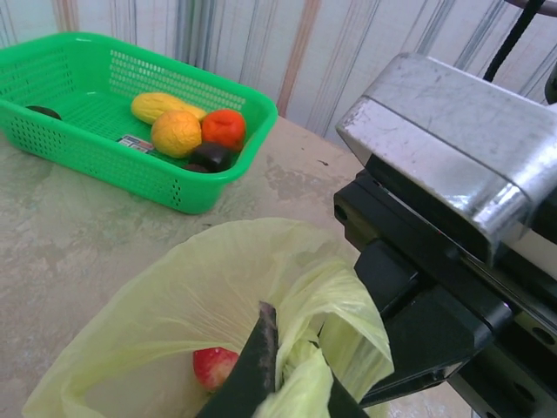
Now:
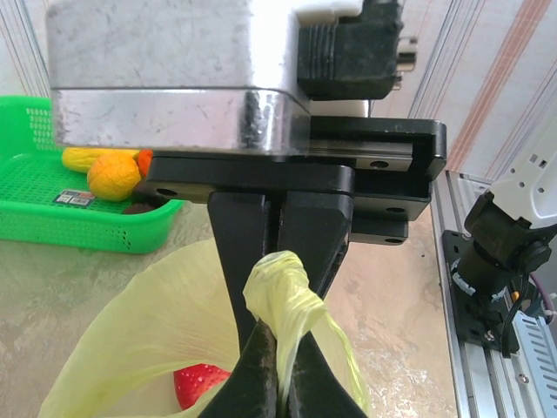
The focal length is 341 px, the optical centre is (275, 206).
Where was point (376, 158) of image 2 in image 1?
moved
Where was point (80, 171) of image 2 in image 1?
[145, 122]
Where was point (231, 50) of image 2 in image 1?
moved
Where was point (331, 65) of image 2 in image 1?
moved
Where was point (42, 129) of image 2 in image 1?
[119, 73]
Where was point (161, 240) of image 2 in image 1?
[208, 206]
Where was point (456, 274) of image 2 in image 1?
hidden
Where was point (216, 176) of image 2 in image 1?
moved
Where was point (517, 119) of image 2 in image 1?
out of view
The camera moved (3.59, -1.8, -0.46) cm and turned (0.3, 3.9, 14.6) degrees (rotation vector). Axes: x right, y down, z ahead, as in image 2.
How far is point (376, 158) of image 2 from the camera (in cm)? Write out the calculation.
Same point in image 1: it moved, so can't triangulate
Depth by eye ≈ 11.0 cm
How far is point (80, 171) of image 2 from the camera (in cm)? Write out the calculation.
Same point in image 1: (145, 122)
Lens distortion: small
Without the rotation = (145, 122) rotated by (-0.3, -3.9, -14.6) degrees = (101, 161)
Shift in x = 101 − 80 = 21 px
Pixels from centre = 101 − 275 = -174 px
Depth = (focal length × move right − pixels from centre × move ahead) ÷ shift = (341 × 3.59 − (-174) × (-0.46)) ÷ 21 = (1224.19 − 80.04) ÷ 21 = 1144.15 ÷ 21 = 54.5 cm
